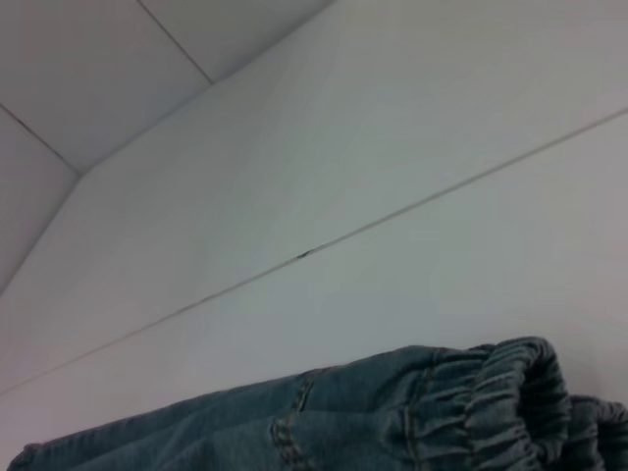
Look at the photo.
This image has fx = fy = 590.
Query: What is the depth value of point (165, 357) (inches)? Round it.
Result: 19 inches
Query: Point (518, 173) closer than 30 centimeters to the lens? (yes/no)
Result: No
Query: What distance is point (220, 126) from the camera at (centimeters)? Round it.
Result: 83 centimeters
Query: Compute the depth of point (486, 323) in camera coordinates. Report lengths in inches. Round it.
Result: 12 inches
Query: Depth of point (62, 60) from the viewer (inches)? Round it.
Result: 39 inches
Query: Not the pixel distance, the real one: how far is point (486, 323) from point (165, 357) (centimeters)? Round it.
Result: 29 centimeters
